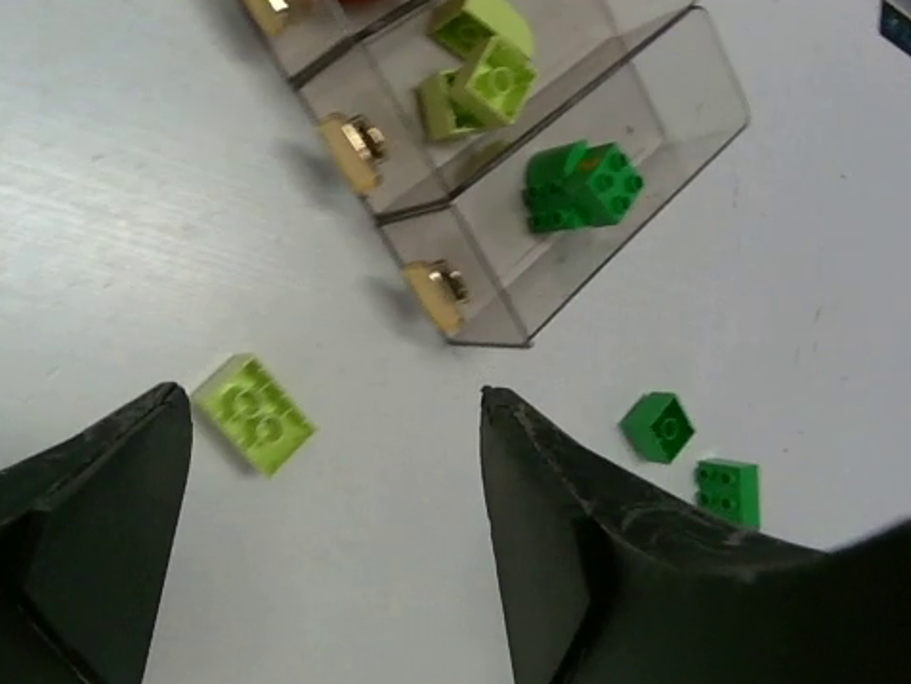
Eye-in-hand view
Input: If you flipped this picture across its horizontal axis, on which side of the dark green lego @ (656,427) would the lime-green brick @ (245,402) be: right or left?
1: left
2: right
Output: 1: left
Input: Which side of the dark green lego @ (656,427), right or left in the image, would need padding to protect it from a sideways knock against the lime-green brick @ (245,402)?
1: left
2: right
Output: 1: left
